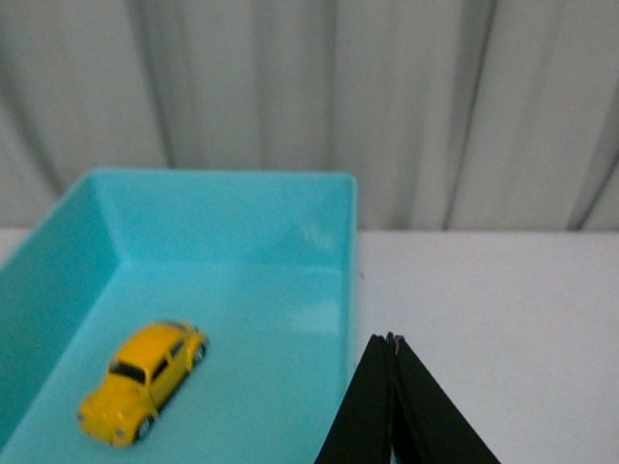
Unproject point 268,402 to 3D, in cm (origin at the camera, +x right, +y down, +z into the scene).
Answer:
(-3.0, 12.5, 38.1)

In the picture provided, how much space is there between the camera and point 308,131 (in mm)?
503

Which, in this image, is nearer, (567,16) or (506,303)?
(567,16)

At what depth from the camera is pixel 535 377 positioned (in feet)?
1.322

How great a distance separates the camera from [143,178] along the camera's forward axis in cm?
46.5

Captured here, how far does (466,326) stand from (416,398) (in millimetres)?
392

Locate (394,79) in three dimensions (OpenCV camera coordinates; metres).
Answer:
(0.076, -0.135, 0.459)

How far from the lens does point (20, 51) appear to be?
0.465 metres

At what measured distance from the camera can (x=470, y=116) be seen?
0.482 meters

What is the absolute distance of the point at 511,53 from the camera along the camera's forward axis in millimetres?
428

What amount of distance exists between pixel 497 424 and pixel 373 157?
26.6 centimetres

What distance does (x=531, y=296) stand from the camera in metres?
0.476

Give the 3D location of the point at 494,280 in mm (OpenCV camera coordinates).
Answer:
(179, 47, 495)

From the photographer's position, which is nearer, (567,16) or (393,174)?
(567,16)

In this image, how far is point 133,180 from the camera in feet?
1.532

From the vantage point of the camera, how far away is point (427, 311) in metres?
0.462

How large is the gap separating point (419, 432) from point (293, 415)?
0.319 metres

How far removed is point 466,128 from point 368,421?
1.510 feet

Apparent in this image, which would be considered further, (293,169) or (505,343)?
(293,169)

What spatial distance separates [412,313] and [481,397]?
0.097 metres

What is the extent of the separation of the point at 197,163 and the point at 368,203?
0.181 metres
